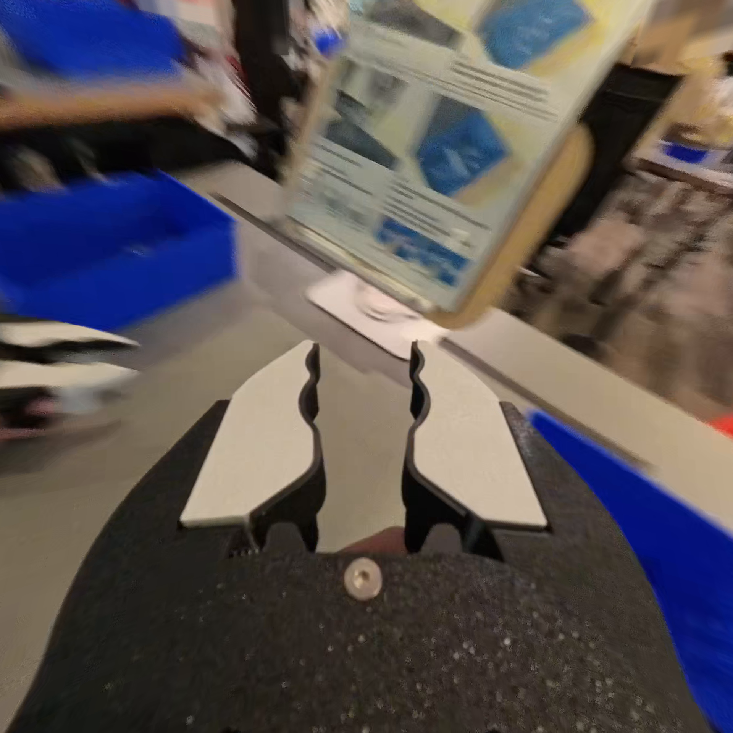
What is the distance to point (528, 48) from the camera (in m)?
0.301

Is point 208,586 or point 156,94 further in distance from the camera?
point 156,94

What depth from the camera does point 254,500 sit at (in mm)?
65

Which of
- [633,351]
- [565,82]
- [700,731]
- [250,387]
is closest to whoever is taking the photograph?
[700,731]

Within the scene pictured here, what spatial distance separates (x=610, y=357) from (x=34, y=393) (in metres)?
2.164

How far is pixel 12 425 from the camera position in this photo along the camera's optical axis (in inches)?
11.09

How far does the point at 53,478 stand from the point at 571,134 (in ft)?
2.014

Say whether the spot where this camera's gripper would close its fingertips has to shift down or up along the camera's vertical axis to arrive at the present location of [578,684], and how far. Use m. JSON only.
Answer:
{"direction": "down", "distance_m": 0.051}

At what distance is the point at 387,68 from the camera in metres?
0.352

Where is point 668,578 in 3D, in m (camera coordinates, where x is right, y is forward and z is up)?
(0.308, 0.313, -0.216)

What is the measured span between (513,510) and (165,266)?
1.670 feet

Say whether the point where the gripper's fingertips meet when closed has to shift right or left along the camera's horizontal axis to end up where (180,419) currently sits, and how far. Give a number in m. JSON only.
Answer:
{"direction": "left", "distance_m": 0.225}

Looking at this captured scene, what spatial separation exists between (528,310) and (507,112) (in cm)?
177.0

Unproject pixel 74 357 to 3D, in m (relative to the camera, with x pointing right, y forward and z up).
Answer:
(-0.296, 0.312, 0.009)

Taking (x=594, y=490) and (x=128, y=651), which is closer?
(x=128, y=651)

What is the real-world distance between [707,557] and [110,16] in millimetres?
1282

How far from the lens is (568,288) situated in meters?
2.098

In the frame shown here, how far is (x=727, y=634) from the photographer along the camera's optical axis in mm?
246

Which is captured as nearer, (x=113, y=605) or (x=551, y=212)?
(x=113, y=605)

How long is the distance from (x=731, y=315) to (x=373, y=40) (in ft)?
10.382

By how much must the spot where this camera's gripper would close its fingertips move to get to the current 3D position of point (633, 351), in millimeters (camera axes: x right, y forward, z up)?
(1520, 1609, 76)

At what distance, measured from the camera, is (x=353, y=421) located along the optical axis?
0.405m

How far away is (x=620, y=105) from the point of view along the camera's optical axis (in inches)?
45.57

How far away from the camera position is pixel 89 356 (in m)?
0.322

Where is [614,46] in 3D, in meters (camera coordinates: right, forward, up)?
(0.223, 0.276, 0.288)

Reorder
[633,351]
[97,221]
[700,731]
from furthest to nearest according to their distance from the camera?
[633,351]
[97,221]
[700,731]

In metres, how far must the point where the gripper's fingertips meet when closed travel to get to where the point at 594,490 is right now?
0.344
